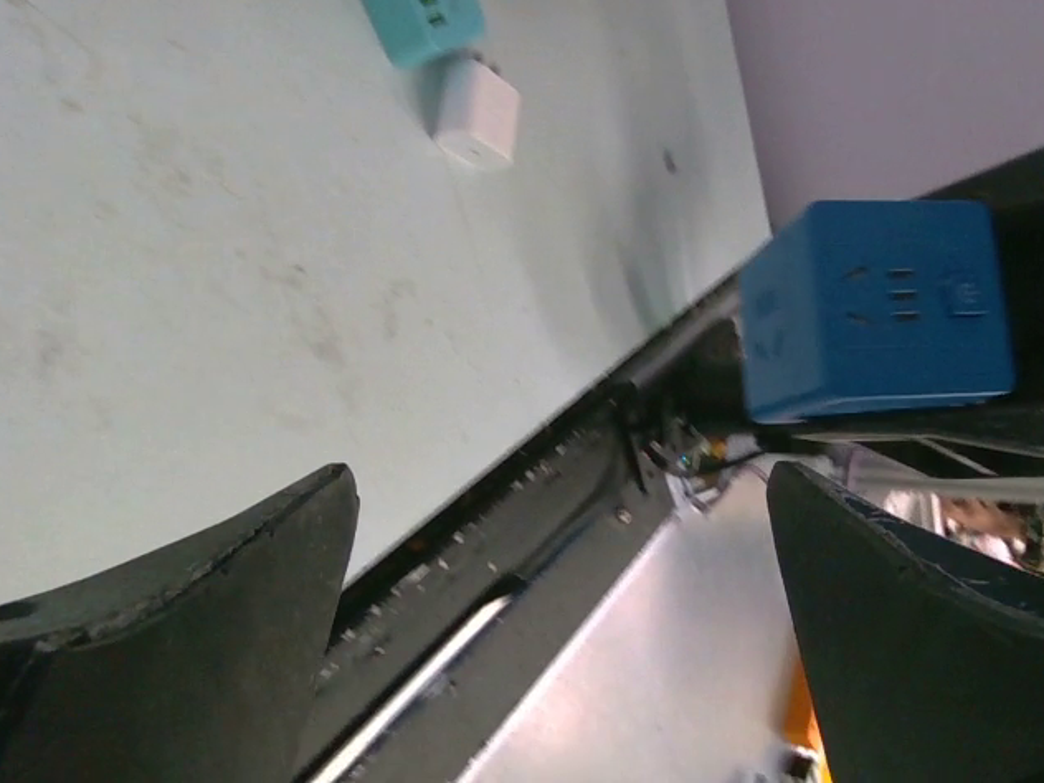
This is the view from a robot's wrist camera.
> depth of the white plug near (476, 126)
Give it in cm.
37.6 cm, roughly.
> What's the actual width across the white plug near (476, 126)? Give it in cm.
4.4 cm or so.
